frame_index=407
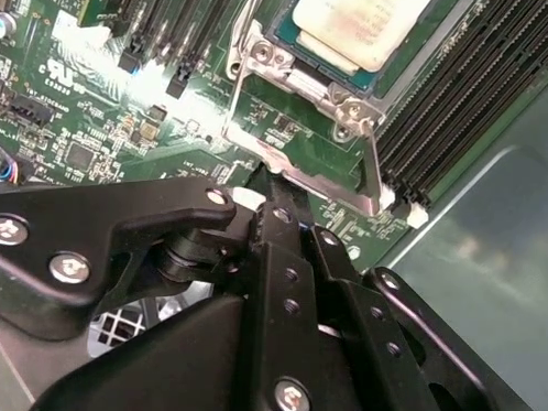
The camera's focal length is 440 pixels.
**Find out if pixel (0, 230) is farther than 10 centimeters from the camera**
No.

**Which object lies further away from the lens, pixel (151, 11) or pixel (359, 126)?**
Pixel (359, 126).

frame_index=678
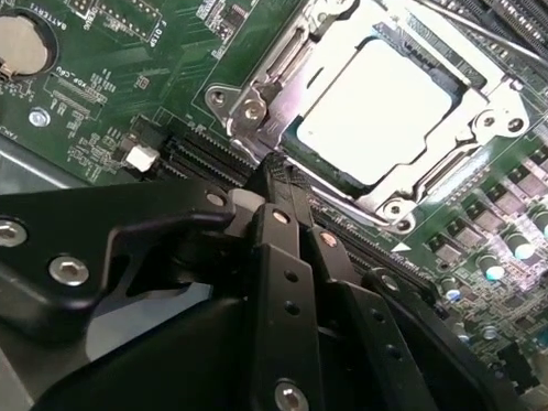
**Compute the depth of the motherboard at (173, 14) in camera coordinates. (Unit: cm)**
14.4 centimeters.

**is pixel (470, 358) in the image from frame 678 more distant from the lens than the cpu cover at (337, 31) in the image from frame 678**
No.

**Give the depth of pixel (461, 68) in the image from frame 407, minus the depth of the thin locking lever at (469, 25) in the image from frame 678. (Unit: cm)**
4.5 centimeters.

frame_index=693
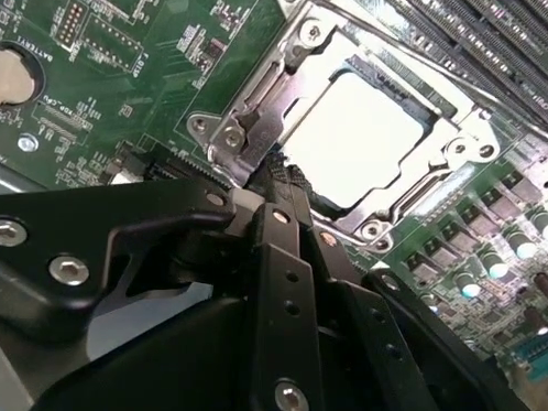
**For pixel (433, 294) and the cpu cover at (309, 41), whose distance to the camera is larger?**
Pixel (433, 294).

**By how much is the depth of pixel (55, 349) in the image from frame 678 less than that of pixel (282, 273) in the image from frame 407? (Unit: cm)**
2.5 centimeters.

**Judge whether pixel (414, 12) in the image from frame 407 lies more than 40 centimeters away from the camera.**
No.

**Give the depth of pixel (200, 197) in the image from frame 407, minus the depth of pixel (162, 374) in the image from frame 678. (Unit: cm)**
4.7 centimeters.

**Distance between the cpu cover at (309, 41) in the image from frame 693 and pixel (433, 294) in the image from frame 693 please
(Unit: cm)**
13.3 centimeters.

